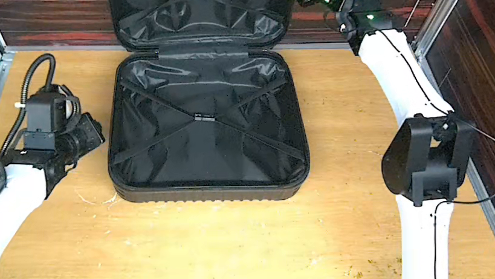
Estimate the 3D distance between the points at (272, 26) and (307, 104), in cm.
21.1
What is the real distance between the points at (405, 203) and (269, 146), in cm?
31.6
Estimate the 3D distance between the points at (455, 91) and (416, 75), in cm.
57.1
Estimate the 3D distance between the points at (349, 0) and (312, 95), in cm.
39.4
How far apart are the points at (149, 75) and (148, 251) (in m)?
0.41
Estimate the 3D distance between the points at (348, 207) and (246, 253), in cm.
23.9
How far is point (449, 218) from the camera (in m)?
0.64
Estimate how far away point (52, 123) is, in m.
0.69
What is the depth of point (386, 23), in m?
0.74
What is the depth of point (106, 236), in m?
0.90
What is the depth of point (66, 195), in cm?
95.4
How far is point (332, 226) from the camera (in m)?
0.92
